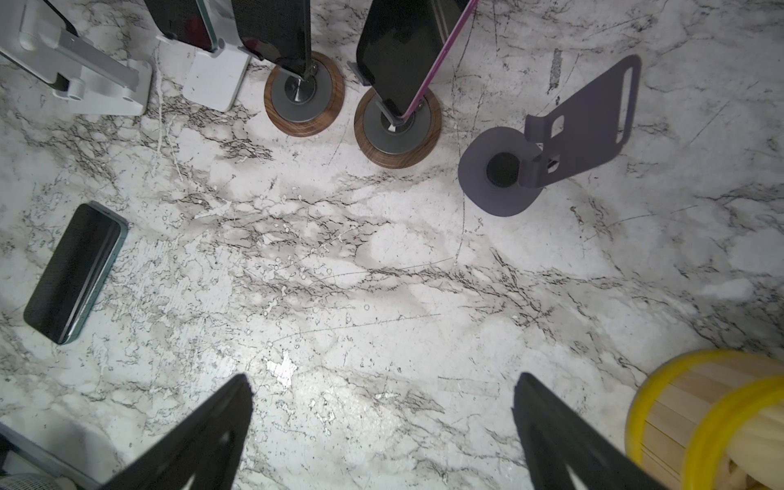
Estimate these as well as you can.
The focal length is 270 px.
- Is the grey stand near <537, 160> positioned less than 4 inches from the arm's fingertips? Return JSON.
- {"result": false}
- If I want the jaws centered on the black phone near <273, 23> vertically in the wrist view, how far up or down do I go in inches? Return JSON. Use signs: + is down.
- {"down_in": -5.1}
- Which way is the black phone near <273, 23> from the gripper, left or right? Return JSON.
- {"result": "left"}
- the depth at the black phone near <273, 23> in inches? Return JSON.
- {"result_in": 8.6}
